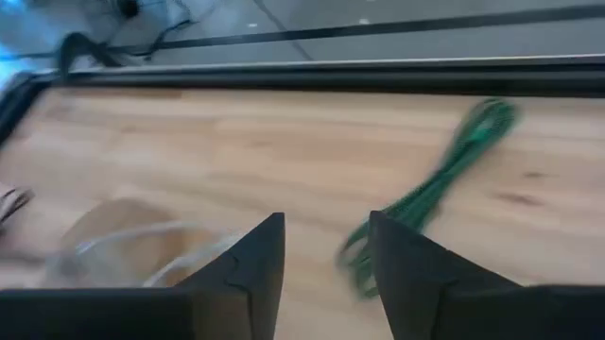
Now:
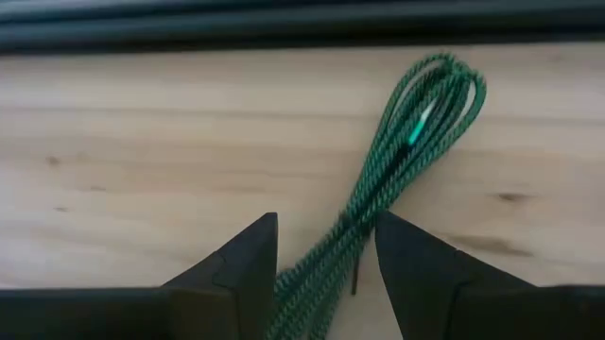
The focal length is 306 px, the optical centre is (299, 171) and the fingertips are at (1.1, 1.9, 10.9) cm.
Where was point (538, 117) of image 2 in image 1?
[556, 135]
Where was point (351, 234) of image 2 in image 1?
[435, 185]
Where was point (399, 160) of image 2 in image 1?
[465, 148]
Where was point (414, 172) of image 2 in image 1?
[474, 157]
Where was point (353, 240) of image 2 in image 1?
[435, 189]
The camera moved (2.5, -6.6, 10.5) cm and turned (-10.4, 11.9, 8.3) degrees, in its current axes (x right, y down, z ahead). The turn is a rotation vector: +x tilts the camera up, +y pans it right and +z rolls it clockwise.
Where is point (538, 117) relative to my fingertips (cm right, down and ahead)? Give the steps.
In image 1: (556, 135)
Lens distortion: small
With the camera's turn undone = (556, 135) rotated by (10.4, -11.9, -8.3) degrees = (461, 56)
Shift in x = 461 - 538 = -77 px
Pixels from centre = 461 - 299 = 162 px
Depth = (focal length · move right - pixels from centre · move ahead) / shift = (306 · 2.5 - 162 · 10.5) / (-77) = (765 - 1701) / (-77) = -936 / (-77) = 12.2 cm
Right of the camera ≈ 9.7 cm
Down from the camera ≈ -2.2 cm
Offset = (right, down, depth) - fingertips = (9.7, -2.2, 12.2) - (1.1, 1.9, 10.9) = (8.6, -4.1, 1.3) cm
Between the fingers? no
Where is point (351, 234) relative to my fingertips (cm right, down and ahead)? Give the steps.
In image 1: (435, 185)
Lens distortion: small
With the camera's turn undone = (435, 185) rotated by (10.4, -11.9, -8.3) degrees = (362, 116)
Shift in y = 116 - 234 = -118 px
Pixels from centre = 116 - 171 = -55 px
Depth = (focal length · move down - pixels from centre · move ahead) / shift = (306 · (-6.6) - (-55) · 10.5) / (-118) = (-2019.6 - (-577.5)) / (-118) = -1442.1 / (-118) = 12.2 cm
Right of the camera = (x - centre x) · depth / focal length = (351 - 299) · 12.2 / 306 = 2.1 cm
Down from the camera = (y - centre y) · depth / focal length = (234 - 171) · 12.2 / 306 = 2.5 cm
Offset = (right, down, depth) - fingertips = (2.1, 2.5, 12.2) - (1.1, 1.9, 10.9) = (1.0, 0.6, 1.3) cm
Between the fingers? maybe
